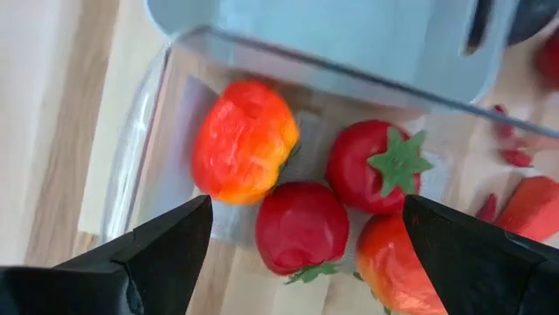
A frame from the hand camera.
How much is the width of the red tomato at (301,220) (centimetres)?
Around 6.0 centimetres.
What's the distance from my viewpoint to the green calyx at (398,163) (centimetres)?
Around 17.2 centimetres.
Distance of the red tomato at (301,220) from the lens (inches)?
Around 6.9 inches.
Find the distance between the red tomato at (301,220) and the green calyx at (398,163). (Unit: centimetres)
Around 6.8 centimetres.
